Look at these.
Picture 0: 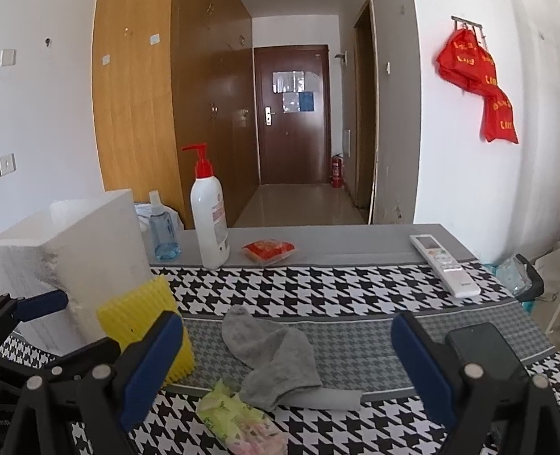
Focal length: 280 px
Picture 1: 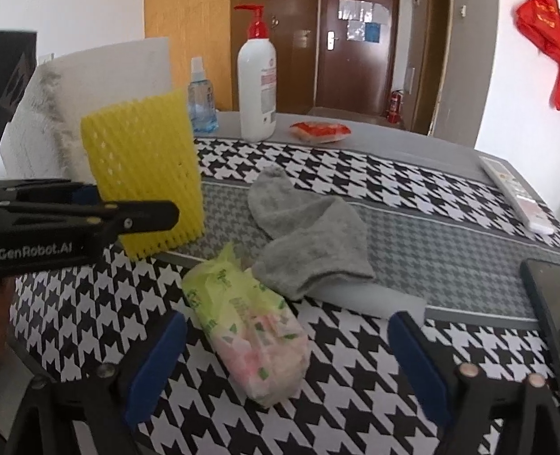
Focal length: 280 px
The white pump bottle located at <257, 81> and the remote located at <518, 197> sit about 37 cm from each other.
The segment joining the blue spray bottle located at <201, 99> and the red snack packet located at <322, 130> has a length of 20 cm.
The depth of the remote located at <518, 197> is 24 cm.
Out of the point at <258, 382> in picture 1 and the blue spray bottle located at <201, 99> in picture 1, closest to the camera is the point at <258, 382> in picture 1.
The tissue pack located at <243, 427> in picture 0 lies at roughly 16 cm from the camera.
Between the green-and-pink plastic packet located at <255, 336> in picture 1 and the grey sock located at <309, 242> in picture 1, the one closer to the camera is the green-and-pink plastic packet.
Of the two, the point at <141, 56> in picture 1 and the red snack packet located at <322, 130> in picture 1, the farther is the red snack packet located at <322, 130> in picture 1.
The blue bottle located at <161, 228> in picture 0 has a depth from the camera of 45 cm.
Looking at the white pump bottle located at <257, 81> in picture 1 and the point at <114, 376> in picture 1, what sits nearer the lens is the point at <114, 376> in picture 1.
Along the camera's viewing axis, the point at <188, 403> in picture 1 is 11 cm out.
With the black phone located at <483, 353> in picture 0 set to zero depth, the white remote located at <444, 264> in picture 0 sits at 16 cm.
